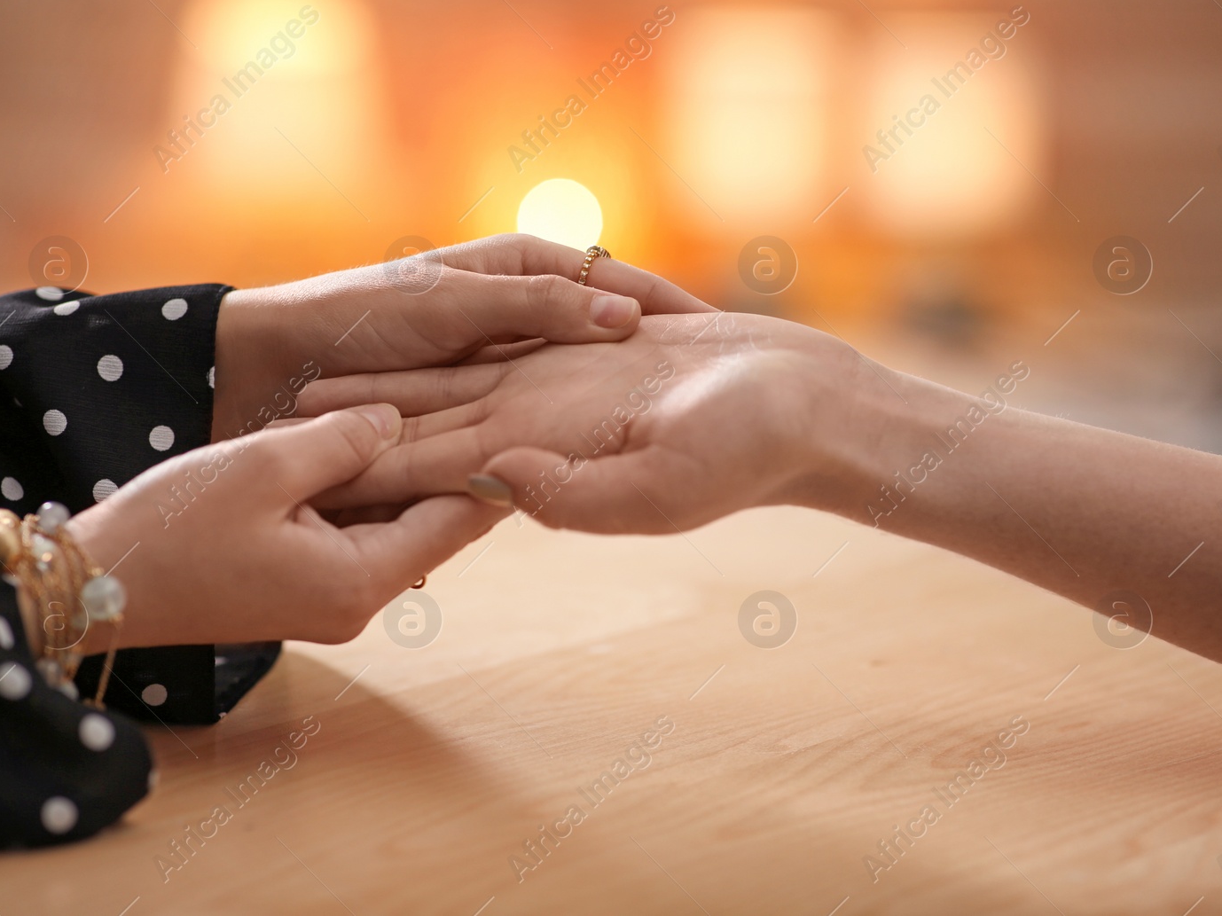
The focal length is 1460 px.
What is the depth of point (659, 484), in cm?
46.9
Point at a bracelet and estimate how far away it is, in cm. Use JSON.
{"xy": [51, 590], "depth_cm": 42.0}
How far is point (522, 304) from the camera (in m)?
0.558
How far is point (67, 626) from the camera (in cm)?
42.2
